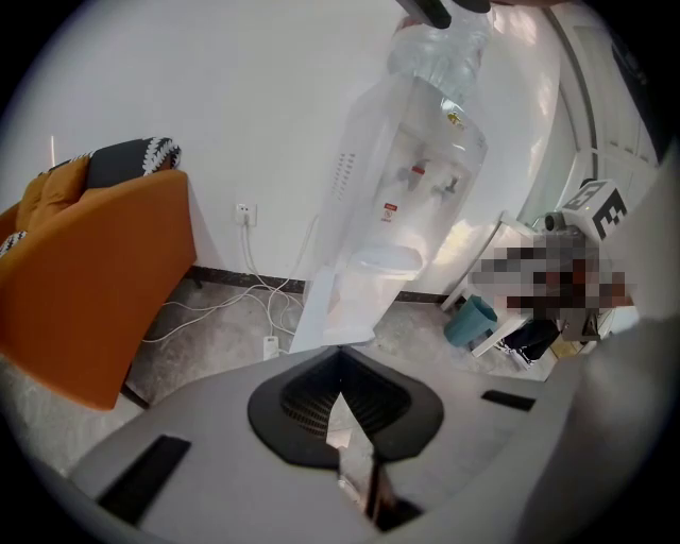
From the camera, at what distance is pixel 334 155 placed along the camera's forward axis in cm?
46.6

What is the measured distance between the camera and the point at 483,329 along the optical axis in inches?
27.48

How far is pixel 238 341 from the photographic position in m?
0.530

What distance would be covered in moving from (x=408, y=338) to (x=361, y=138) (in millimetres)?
900

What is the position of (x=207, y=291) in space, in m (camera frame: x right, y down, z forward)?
(-0.640, 0.108, 0.646)

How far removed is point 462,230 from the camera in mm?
761

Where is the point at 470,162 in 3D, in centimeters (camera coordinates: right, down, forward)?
(30.5, -25.2, 27.0)

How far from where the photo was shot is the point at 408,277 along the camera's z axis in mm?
458

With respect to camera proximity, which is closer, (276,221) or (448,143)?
(448,143)

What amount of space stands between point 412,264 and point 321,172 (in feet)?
1.380

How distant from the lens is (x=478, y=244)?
0.855 meters

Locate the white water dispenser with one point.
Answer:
(419, 181)

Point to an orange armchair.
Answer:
(97,276)

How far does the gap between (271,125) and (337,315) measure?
752 mm

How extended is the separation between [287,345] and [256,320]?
178 mm

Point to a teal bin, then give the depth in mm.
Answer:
(472, 320), 727 mm

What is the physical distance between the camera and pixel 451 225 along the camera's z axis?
38.4cm

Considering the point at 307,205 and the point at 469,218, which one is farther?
the point at 469,218

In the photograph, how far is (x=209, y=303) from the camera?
60.5 cm

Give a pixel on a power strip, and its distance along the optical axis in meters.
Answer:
(267, 346), 0.533 meters

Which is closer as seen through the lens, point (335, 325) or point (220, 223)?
point (220, 223)
